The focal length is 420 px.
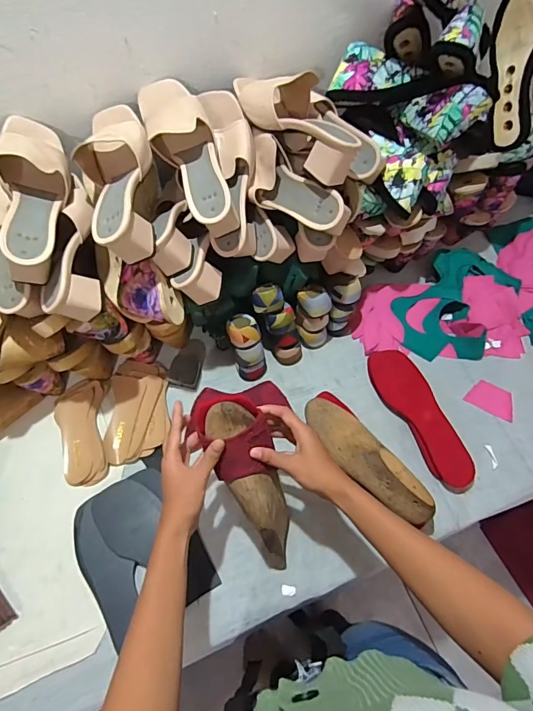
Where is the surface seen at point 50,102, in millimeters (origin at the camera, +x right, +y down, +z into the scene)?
(-295, -346, 579)

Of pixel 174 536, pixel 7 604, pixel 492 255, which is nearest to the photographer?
pixel 174 536

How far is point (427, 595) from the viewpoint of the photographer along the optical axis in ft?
1.34

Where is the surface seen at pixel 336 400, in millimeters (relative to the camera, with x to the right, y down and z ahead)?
(118, 75, 716)

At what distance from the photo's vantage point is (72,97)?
0.58 m

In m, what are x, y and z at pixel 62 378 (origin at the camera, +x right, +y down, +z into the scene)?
(-0.364, 0.041, 0.756)

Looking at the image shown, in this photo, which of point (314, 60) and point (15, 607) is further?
point (314, 60)

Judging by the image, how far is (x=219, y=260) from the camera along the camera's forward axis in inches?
25.02

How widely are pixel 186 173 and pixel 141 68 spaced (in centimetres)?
16.1

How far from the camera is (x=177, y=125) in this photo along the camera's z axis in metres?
0.57

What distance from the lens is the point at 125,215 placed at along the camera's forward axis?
1.688 feet

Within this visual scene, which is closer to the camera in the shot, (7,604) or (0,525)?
(7,604)

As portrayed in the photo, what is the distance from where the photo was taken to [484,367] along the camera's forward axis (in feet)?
2.49

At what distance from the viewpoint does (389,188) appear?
65.1 centimetres

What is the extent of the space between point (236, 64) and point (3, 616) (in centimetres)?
86.1

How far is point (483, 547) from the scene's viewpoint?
1285 millimetres

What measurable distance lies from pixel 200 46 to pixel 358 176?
28.6 cm

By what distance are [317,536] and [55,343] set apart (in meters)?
0.50

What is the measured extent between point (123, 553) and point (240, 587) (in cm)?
18.1

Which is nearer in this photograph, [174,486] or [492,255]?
[174,486]

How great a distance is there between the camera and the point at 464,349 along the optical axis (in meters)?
0.77

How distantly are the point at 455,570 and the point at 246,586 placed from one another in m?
0.32

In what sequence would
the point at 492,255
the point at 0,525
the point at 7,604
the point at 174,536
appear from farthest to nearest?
1. the point at 492,255
2. the point at 0,525
3. the point at 7,604
4. the point at 174,536
